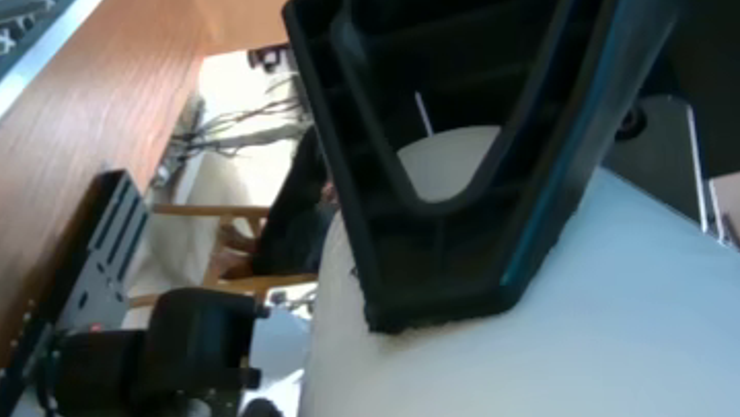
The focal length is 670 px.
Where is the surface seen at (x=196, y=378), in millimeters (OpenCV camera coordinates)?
(-103, 100, 385)

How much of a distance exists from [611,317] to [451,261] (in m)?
0.017

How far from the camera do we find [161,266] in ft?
6.600

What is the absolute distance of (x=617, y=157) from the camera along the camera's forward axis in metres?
0.144

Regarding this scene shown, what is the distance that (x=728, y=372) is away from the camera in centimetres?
6.5

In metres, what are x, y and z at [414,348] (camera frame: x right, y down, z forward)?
(0.005, 0.016, 0.077)

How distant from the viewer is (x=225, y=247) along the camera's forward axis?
7.370 feet

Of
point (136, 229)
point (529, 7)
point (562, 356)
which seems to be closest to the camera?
point (562, 356)

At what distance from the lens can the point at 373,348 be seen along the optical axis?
0.265 feet

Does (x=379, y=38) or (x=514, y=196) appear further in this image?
(x=379, y=38)

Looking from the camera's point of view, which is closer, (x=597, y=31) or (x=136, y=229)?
(x=597, y=31)

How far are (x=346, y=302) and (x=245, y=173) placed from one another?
276.2cm

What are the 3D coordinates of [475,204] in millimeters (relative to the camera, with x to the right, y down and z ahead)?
(12, 0, 76)

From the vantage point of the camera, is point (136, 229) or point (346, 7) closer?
point (346, 7)

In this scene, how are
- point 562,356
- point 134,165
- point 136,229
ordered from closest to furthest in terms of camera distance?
point 562,356 < point 136,229 < point 134,165

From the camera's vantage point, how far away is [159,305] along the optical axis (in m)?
0.414

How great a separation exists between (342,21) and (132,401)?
36.0cm

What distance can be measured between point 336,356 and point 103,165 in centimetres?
55.0

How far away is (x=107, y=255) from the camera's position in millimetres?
526

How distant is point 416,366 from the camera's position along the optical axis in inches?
2.93

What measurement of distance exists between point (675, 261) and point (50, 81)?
21.01 inches

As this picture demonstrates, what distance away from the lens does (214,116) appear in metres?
2.624
